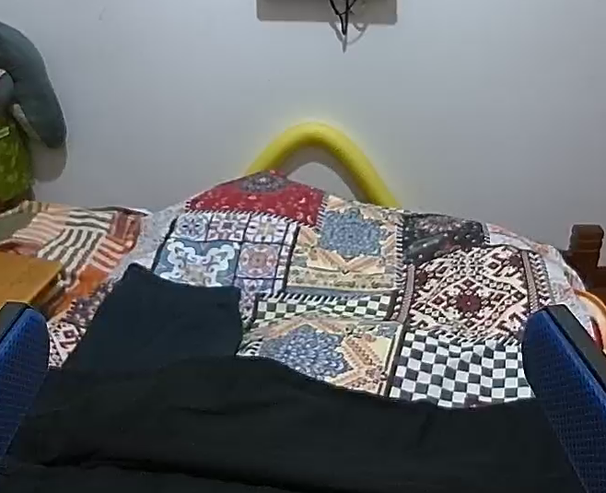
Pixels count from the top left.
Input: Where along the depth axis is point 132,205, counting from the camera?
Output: 191.3 cm
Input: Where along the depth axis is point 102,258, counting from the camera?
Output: 114.6 cm
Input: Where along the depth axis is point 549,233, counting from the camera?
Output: 179.1 cm
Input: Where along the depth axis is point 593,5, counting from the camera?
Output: 145.0 cm
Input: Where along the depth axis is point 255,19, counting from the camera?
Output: 160.3 cm
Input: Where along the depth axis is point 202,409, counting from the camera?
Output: 51.7 cm
